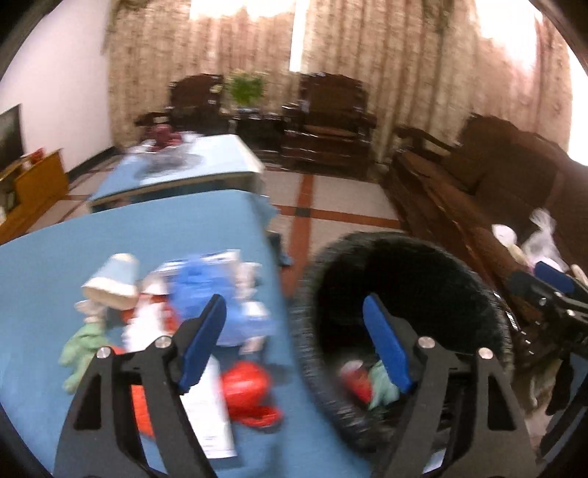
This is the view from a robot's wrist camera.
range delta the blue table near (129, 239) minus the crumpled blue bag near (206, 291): 16.1 centimetres
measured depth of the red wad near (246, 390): 15.1 centimetres
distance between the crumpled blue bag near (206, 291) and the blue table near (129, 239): 28.9 centimetres
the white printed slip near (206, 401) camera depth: 13.9 centimetres
